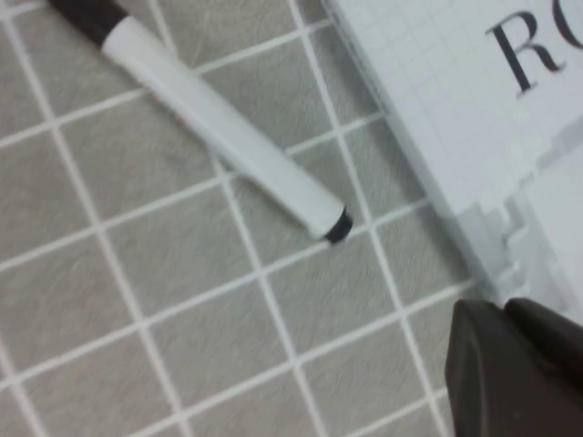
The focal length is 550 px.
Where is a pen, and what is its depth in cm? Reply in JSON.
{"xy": [228, 137], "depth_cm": 19.3}
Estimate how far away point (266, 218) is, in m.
0.210
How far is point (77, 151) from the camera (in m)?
0.196
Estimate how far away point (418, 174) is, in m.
0.215
